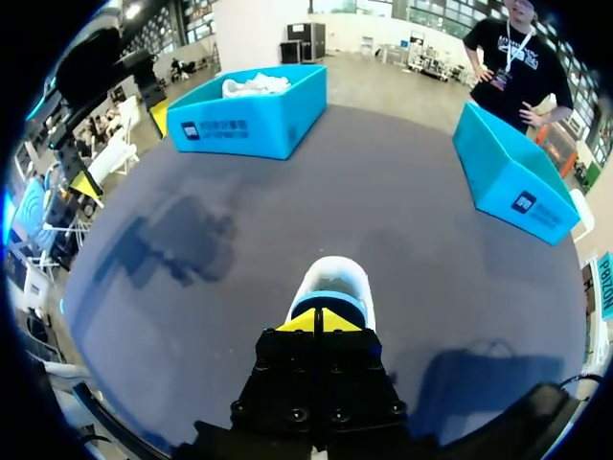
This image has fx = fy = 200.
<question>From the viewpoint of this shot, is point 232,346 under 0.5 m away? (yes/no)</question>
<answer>yes</answer>
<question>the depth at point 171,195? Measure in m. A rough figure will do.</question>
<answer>It's about 0.35 m away.</answer>
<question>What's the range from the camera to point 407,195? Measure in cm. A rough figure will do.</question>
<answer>Somewhere near 34 cm.</answer>
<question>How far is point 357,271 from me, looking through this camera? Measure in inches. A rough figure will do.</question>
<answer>That's 5 in.</answer>
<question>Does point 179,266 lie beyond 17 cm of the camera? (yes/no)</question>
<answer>yes</answer>
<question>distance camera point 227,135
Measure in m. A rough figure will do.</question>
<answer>It's 0.36 m away.</answer>
